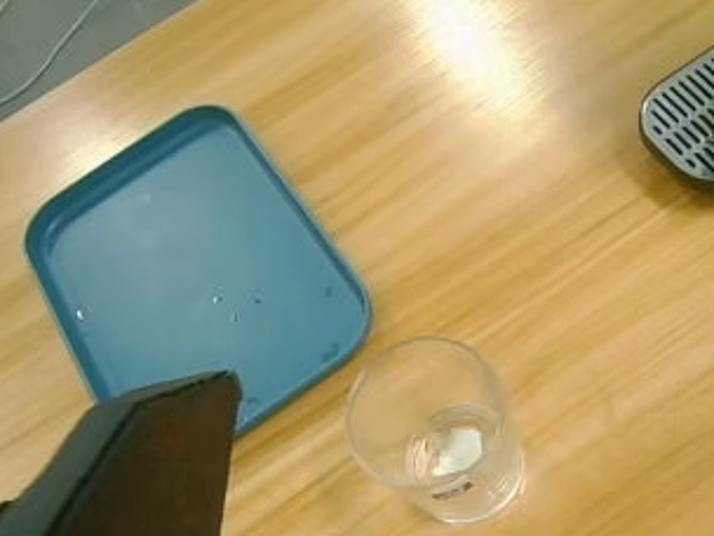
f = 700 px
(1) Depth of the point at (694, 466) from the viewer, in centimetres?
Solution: 31.6 centimetres
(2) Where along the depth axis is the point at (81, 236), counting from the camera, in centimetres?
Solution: 54.0 centimetres
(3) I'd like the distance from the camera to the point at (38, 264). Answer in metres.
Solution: 0.528 metres
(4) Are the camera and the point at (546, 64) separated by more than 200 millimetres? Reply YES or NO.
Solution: YES
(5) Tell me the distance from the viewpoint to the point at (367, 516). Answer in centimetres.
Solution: 36.4 centimetres
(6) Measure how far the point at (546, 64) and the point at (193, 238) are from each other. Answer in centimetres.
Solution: 25.9 centimetres
